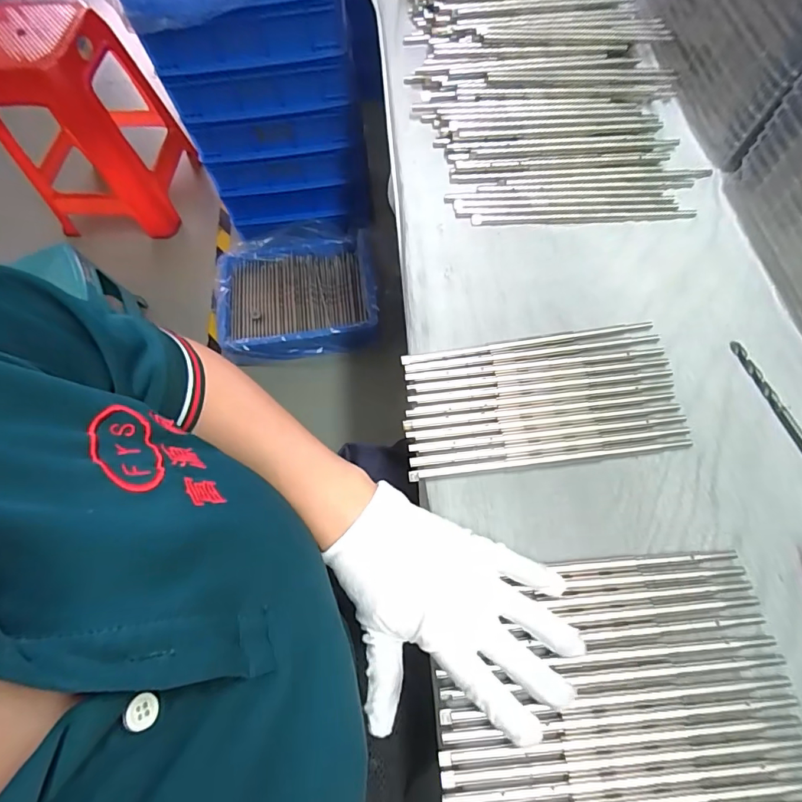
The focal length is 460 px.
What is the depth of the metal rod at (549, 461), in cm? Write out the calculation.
Edges: (409, 476), (691, 443)
True size ~ 21.3 cm
Apparent size = sqrt((691 - 409)**2 + (476 - 443)**2) = 284 px
Distance from the camera = focal length * true size / apparent size = 460 * 21.3 / 284 = 34.5 cm
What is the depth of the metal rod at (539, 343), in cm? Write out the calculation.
Edges: (400, 360), (652, 326)
True size ~ 21.2 cm
Apparent size = sqrt((652 - 400)**2 + (360 - 326)**2) = 254 px
Distance from the camera = focal length * true size / apparent size = 460 * 21.2 / 254 = 38.4 cm
